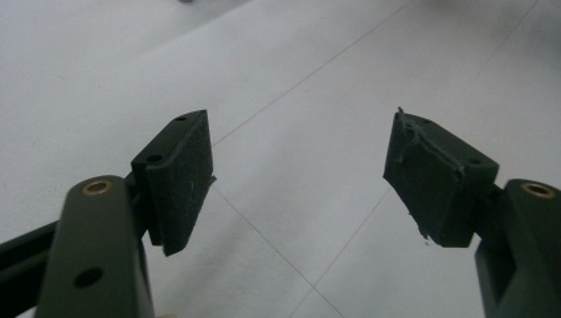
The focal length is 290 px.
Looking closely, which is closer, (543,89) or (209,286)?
(209,286)

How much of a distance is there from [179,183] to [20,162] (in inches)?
4.74

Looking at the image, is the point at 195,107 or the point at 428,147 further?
the point at 195,107

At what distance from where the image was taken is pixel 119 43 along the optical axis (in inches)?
7.67

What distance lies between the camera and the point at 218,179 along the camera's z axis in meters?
0.16

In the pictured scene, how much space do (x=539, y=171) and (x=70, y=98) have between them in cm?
31.0

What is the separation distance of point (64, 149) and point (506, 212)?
7.44 inches

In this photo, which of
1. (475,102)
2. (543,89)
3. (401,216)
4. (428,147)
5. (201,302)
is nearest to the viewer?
(428,147)

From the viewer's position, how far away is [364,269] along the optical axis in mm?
146

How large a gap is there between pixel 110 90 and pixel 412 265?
20.1 centimetres

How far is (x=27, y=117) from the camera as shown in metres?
0.16

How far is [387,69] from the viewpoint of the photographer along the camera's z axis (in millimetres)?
226

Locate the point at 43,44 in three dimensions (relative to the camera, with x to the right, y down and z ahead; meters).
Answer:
(-0.153, -0.074, 0.184)

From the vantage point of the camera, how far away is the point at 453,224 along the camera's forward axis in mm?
79

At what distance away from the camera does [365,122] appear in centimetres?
19.5

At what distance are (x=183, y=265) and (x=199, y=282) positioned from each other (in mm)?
11

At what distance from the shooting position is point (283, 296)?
5.26 inches

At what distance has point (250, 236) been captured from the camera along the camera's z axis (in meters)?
0.14

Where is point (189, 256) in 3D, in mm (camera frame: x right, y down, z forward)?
(-42, 46, 136)

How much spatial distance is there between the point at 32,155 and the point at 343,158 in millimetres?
170

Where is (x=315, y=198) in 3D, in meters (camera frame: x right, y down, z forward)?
(0.021, 0.022, 0.161)

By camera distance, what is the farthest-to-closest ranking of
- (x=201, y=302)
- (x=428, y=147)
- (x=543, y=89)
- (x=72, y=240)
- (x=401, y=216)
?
(x=543, y=89) → (x=401, y=216) → (x=201, y=302) → (x=428, y=147) → (x=72, y=240)

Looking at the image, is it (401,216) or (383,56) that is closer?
(401,216)
